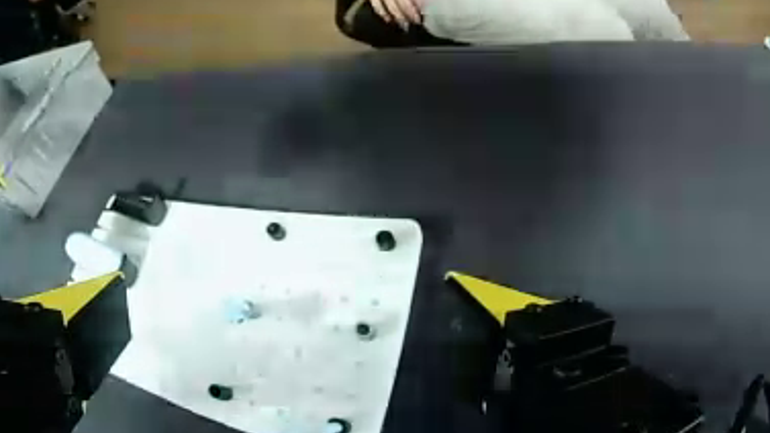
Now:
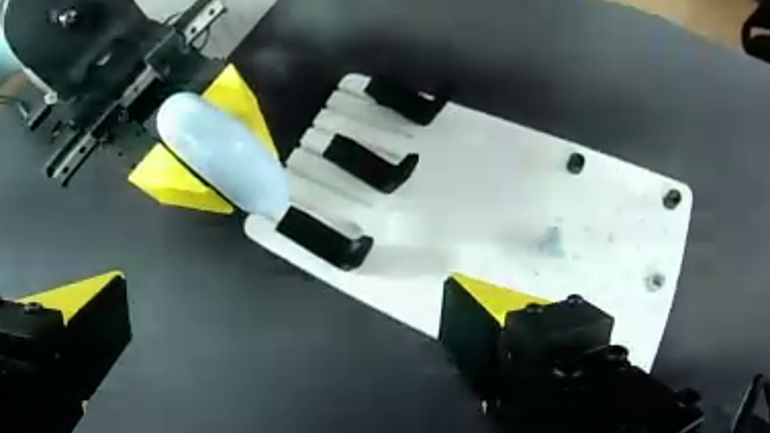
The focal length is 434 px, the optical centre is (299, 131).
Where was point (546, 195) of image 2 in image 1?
[250, 266]
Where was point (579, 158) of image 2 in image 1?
[276, 226]
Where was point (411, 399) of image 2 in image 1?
out of view
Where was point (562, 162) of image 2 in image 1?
[263, 232]
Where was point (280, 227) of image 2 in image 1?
hidden
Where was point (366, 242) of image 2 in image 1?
hidden
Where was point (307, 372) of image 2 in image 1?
out of view
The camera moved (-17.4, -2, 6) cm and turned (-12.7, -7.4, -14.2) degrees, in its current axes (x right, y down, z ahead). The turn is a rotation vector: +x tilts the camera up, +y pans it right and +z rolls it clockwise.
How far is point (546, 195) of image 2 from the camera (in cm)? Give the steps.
Same point in image 1: (250, 266)
Lens distortion: too large to triangulate
Depth by eye ≈ 25.1 cm
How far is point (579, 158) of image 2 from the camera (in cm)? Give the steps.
Same point in image 1: (276, 226)
Lens distortion: too large to triangulate
Depth by eye ≈ 24.6 cm
